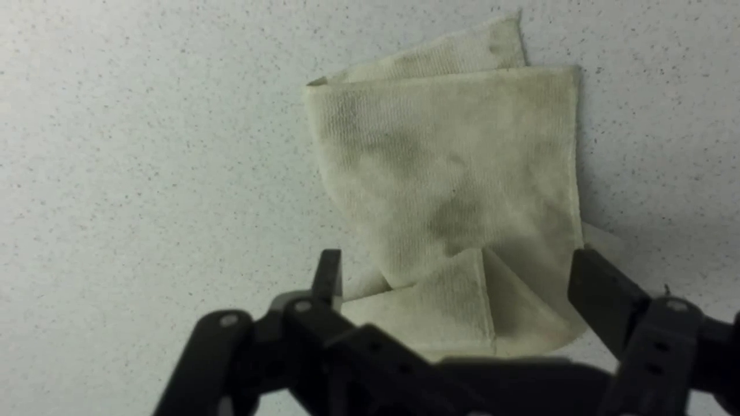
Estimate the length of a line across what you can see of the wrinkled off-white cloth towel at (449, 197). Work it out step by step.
True size ~ 14.6 cm
Edge pixels: (345, 216), (575, 175)
Size in pixels = sqrt((575 - 345)**2 + (216 - 175)**2) = 234 px
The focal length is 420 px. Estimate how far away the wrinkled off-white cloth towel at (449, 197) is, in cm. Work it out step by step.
Depth = focal length * true size / size in pixels = 420 * 14.6 / 234 = 26.2 cm
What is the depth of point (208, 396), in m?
0.084
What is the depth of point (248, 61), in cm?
25.5
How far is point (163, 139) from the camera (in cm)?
27.6
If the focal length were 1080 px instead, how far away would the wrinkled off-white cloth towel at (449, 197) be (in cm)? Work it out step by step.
Depth = focal length * true size / size in pixels = 1080 * 14.6 / 234 = 67.4 cm
